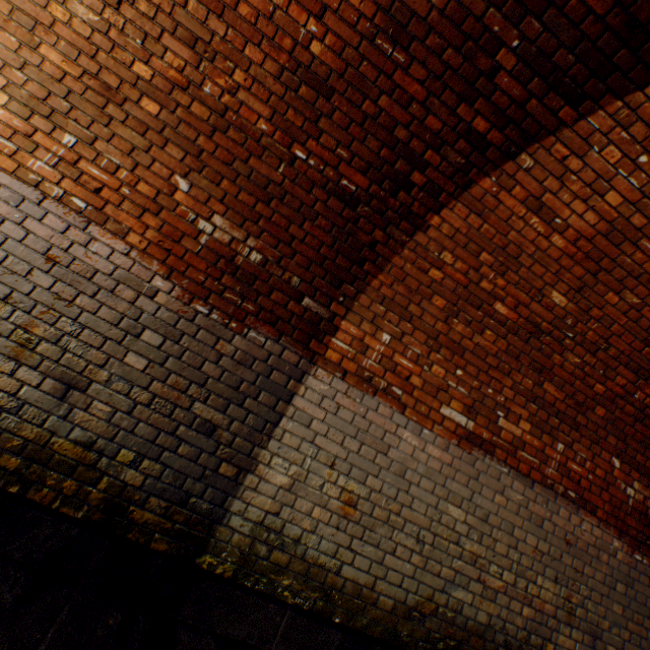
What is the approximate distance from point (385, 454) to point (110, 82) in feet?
11.7

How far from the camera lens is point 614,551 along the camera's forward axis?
332cm

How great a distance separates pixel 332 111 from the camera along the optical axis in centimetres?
256

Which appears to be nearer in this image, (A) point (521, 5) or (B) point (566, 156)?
(A) point (521, 5)

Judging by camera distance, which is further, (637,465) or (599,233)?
(637,465)

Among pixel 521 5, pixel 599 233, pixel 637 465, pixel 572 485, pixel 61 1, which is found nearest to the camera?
pixel 521 5

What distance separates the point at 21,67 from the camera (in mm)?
2271

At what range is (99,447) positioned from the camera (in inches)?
82.7

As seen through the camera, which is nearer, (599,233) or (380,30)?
(380,30)

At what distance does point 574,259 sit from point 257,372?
298 centimetres

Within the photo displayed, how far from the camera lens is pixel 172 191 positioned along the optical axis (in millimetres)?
2477

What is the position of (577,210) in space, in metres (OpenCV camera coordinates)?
(2.14, -0.97, 2.76)

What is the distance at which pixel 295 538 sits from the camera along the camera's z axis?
2383 mm

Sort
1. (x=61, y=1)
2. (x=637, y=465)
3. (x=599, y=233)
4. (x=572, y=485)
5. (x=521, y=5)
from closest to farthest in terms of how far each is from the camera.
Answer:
(x=521, y=5)
(x=61, y=1)
(x=599, y=233)
(x=572, y=485)
(x=637, y=465)

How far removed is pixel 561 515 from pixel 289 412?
2.92m

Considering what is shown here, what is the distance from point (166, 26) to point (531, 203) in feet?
10.4

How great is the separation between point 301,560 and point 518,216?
3.27 m

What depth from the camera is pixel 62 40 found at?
2.32 meters

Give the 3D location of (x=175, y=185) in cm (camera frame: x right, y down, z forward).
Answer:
(-115, -107, 249)

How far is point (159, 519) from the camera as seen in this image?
2.14 m

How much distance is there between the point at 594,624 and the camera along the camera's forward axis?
3.10 metres

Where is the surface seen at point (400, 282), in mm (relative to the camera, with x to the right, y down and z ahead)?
(678, -378, 2914)

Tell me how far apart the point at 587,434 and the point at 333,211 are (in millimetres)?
3454
